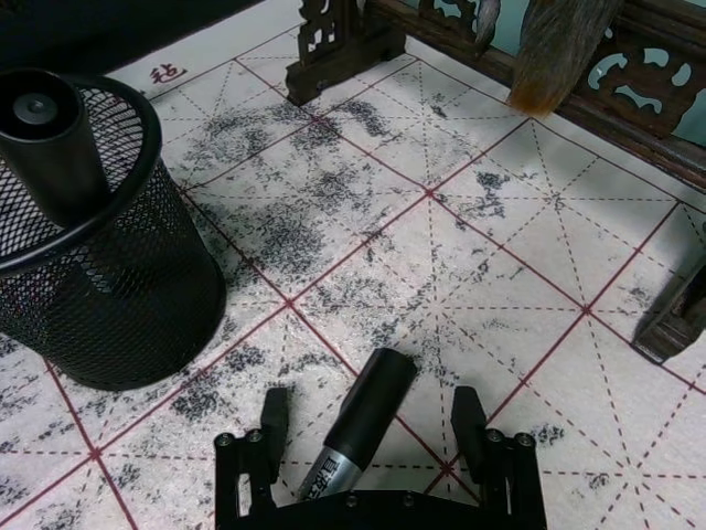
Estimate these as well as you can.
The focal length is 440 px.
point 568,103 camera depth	197 mm
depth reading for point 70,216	121 mm
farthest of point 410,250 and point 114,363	Point 410,250
